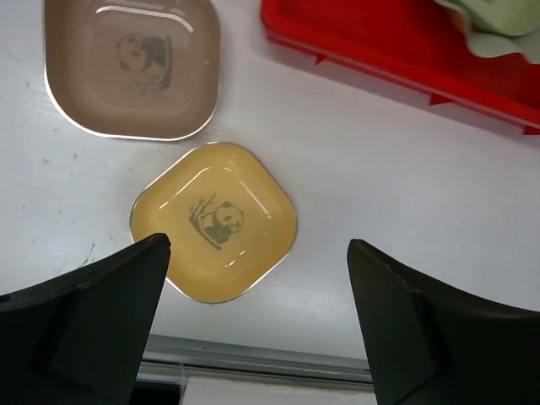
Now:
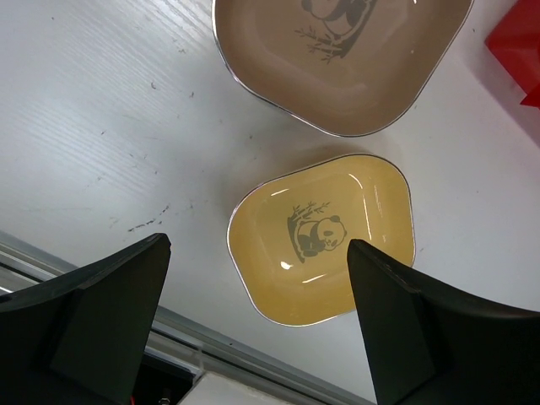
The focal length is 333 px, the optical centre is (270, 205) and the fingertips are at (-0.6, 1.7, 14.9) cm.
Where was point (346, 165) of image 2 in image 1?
[203, 158]
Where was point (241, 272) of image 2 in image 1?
[170, 279]
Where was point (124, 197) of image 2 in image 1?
[58, 249]
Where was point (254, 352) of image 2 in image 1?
[229, 348]
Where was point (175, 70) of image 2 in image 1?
[56, 144]
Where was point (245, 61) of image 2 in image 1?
[98, 119]
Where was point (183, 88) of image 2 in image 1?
[67, 154]
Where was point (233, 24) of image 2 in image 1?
[76, 99]
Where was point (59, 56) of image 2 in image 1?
out of view
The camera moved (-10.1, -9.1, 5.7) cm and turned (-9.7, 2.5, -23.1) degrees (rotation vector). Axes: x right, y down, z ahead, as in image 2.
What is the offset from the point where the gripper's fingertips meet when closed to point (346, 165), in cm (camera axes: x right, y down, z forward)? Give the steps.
Match in image 1: (203, 158)
Lens distortion: small
Without the rotation = (203, 158) rotated by (9.7, -2.5, 23.1) degrees = (222, 72)
Shift in x = 222 − 346 = -124 px
Pixels from centre = 222 − 270 = -48 px
Depth = (focal length × move right − pixels from centre × move ahead) / shift = (333 × (-10.1) − (-48) × 5.7) / (-124) = (-3363.3 − (-273.6)) / (-124) = -3089.7 / (-124) = 24.9 cm
Right of the camera = (x − centre x) × depth / focal length = (346 − 270) × 24.9 / 333 = 5.7 cm
Down from the camera = (y − centre y) × depth / focal length = (165 − 205) × 24.9 / 333 = -3.0 cm
From the fingertips = (right, down, depth) − fingertips = (5.7, -3.0, 24.9) − (-0.6, 1.7, 14.9) = (6.3, -4.7, 10.0) cm
Is that point where the fingertips would close? no
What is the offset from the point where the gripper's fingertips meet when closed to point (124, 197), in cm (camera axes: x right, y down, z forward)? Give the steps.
Match in image 1: (58, 249)
Lens distortion: small
Without the rotation = (58, 249) rotated by (9.7, -2.5, 23.1) degrees = (45, 101)
Shift in y = 101 − 197 = -96 px
Pixels from centre = 101 − 205 = -104 px
Depth = (focal length × move down − pixels from centre × move ahead) / shift = (333 × (-9.1) − (-104) × 5.7) / (-96) = (-3030.3 − (-592.8)) / (-96) = -2437.5 / (-96) = 25.4 cm
Right of the camera = (x − centre x) × depth / focal length = (124 − 270) × 25.4 / 333 = -11.1 cm
Down from the camera = (y − centre y) × depth / focal length = (197 − 205) × 25.4 / 333 = -0.6 cm
From the fingertips = (right, down, depth) − fingertips = (-11.1, -0.6, 25.4) − (-0.6, 1.7, 14.9) = (-10.5, -2.3, 10.5) cm
Is that point where the fingertips would close? no
